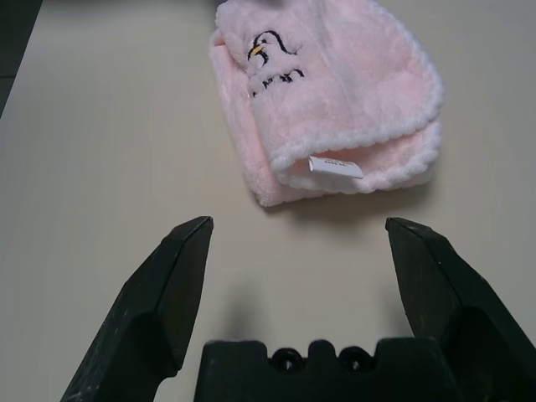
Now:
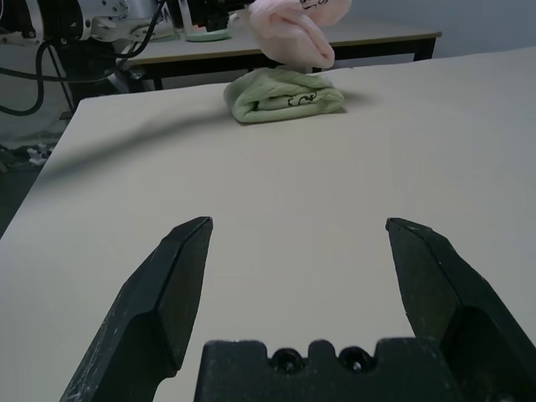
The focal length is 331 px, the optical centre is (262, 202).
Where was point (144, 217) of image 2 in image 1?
[175, 26]
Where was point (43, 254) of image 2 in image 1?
[79, 47]
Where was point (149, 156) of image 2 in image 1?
out of view
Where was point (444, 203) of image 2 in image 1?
[477, 56]
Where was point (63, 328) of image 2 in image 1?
[111, 110]
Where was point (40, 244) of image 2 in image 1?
[74, 38]
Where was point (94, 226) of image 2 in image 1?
[125, 28]
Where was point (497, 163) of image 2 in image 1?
out of view
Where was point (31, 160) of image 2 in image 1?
out of view
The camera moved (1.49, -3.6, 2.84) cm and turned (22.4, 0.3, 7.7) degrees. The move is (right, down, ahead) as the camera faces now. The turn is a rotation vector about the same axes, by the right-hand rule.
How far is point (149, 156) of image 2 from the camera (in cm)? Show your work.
In image 1: out of view, so can't triangulate
Depth by eye ≈ 39.7 cm
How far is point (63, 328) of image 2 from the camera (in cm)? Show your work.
In image 1: (111, 110)
Lens distortion: small
Without the rotation = (111, 110) rotated by (-22.4, -0.3, -7.7) degrees = (110, 262)
Shift in y = 262 − 328 = -66 px
Pixels from centre = 262 − 202 = 60 px
Depth = (focal length × move down − pixels from centre × move ahead) ÷ shift = (331 × (-3.6) − 60 × 2.84) ÷ (-66) = (-1191.6 − 170.4) ÷ (-66) = -1362 ÷ (-66) = 20.6 cm
